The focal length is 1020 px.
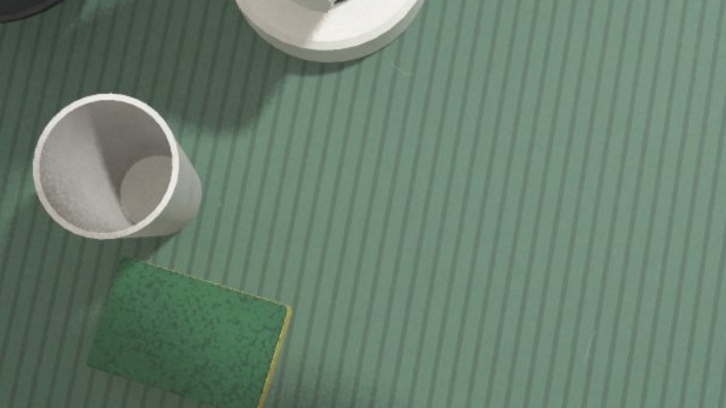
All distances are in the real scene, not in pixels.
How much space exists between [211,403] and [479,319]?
158 mm

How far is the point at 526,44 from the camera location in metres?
0.60

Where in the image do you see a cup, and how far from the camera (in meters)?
[114,171], 0.588 meters

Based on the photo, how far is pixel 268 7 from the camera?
579 millimetres

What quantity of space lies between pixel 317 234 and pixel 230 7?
14.7 cm

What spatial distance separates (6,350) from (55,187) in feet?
0.44

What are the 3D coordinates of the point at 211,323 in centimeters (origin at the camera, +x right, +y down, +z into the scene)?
(-8.4, 6.6, 56.7)

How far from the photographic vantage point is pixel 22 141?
613 mm

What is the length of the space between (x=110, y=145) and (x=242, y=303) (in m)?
0.11

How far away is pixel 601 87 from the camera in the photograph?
1.967 feet

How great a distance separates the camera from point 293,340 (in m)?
0.59

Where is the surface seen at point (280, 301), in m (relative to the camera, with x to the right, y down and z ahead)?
(-0.048, 0.057, 0.594)

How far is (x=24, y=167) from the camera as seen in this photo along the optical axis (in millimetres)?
611

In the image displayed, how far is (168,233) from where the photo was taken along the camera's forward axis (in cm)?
59.0

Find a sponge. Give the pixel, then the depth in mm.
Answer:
[190,336], 566 mm

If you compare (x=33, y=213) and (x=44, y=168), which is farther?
(x=33, y=213)

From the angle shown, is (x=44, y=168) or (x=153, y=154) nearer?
(x=44, y=168)

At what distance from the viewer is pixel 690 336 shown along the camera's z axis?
58.0cm
